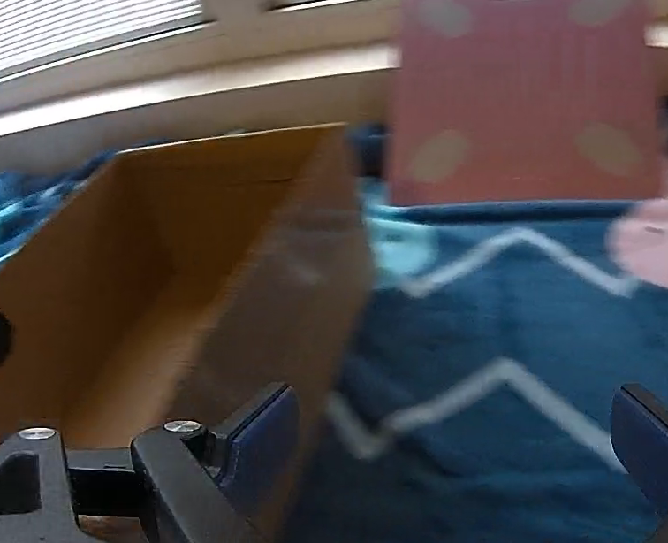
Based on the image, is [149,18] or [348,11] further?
[149,18]

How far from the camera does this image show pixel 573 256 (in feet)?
1.583

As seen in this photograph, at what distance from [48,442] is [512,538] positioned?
11.03 inches

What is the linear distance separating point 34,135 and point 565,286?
76.7 cm

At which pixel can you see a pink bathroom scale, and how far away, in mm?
(528, 86), 583 mm

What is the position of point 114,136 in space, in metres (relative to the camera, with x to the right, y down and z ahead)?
(-0.297, -0.173, 0.834)

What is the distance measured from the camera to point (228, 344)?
314mm

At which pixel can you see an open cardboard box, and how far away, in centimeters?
(147, 288), 57.5 centimeters

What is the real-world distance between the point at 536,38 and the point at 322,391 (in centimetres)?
39.9

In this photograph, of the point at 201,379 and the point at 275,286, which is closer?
the point at 201,379

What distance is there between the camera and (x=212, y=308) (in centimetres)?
55.2

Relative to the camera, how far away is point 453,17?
0.628m

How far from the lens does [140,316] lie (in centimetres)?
56.7

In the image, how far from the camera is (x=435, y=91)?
61.9 centimetres

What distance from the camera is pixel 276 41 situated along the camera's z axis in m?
0.779

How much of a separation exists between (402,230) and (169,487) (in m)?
0.504

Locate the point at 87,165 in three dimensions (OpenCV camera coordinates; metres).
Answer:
(-0.329, -0.133, 0.823)

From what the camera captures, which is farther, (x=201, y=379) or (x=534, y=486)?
(x=534, y=486)

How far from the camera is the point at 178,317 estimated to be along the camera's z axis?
0.553m
